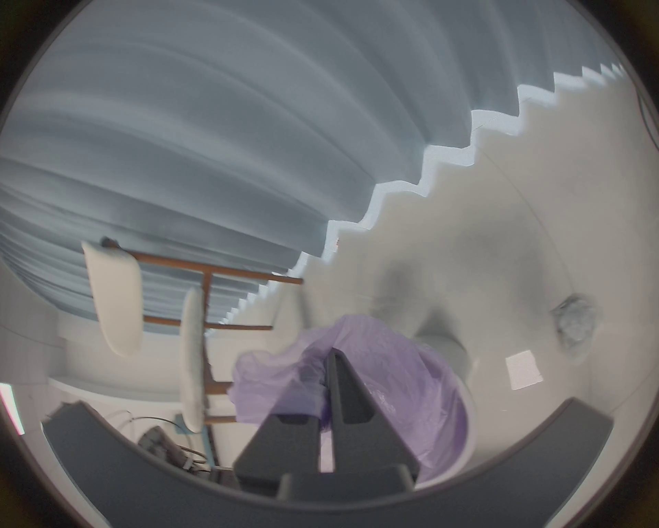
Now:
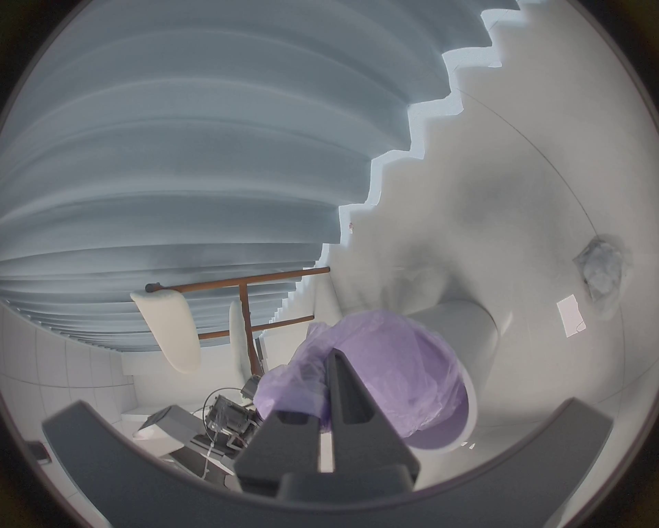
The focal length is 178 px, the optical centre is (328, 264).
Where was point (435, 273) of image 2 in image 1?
[416, 306]
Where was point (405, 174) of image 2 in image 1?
[406, 206]
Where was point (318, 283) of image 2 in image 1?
[286, 293]
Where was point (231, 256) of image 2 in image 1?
[204, 238]
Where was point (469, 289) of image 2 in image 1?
[446, 327]
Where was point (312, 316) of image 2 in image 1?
[270, 326]
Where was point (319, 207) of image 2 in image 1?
[310, 215]
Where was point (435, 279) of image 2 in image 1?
[414, 312]
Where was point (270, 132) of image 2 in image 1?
[295, 121]
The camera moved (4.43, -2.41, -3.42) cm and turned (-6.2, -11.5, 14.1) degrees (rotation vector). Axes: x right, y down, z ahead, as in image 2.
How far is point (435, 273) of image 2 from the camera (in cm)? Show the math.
Same point in image 1: (416, 306)
Lens distortion: too large to triangulate
Estimated depth ~ 38.6 cm
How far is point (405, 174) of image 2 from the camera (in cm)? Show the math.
Same point in image 1: (406, 206)
Lens distortion: too large to triangulate
Estimated depth ~ 41.9 cm
